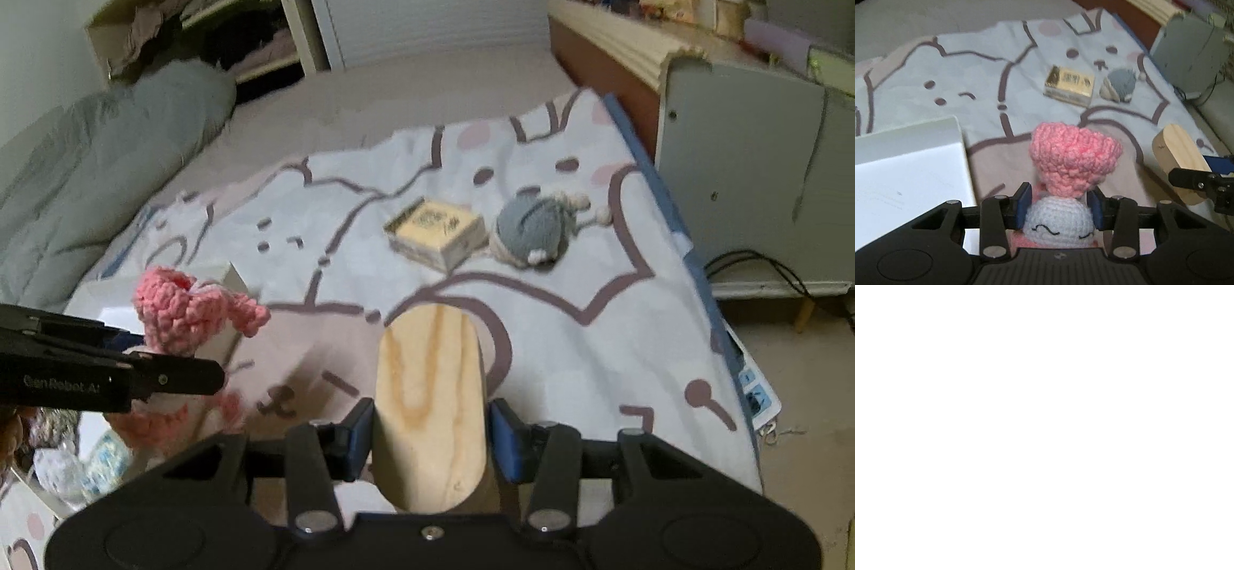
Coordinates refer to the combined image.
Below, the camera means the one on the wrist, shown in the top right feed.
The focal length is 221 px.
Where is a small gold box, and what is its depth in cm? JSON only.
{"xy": [1069, 85], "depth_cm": 32.2}
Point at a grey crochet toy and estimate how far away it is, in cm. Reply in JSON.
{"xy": [1119, 85], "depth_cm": 33.0}
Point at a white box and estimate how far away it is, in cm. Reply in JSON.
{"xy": [894, 172], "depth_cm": 21.7}
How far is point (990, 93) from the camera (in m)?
0.321
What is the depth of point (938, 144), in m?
0.248
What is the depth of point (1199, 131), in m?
0.336
